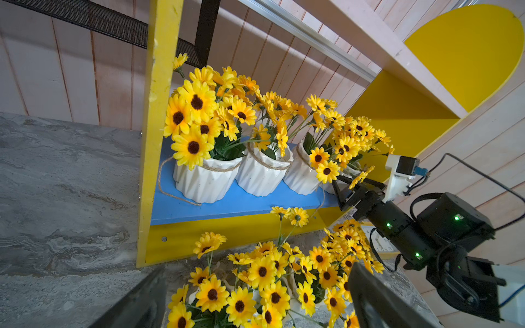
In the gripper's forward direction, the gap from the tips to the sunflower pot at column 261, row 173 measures 20.1 cm.
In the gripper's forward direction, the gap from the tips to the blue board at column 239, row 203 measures 18.8 cm.
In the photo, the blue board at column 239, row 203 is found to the left of the gripper.
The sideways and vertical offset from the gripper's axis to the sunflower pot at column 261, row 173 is 0.6 cm right and 5.5 cm down.
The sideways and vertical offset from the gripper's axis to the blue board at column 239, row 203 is 3.1 cm left and 10.1 cm down.
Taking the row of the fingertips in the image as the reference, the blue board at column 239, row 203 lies above it.
